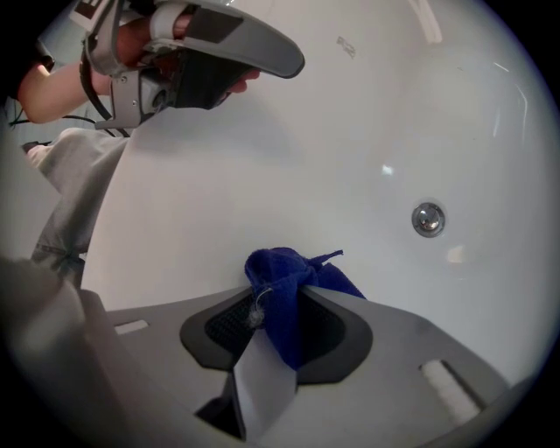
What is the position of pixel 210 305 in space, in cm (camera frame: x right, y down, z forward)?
(-4.3, 5.2, 6.8)

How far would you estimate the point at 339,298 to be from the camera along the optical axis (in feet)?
0.250

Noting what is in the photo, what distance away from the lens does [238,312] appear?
80mm

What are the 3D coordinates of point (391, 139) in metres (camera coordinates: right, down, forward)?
(0.284, -0.211, 0.240)

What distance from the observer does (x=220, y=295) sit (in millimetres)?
85

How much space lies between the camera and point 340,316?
6.0 cm

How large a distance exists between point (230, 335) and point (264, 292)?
40mm

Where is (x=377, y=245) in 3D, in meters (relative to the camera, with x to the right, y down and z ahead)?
(0.173, 0.041, 0.200)

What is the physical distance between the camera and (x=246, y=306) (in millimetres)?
89

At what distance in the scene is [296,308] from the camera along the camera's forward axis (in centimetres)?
9.2

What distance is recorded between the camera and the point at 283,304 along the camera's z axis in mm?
87

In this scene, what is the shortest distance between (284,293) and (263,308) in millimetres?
23

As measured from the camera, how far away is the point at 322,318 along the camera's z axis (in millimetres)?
73

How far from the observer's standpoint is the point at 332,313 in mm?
65
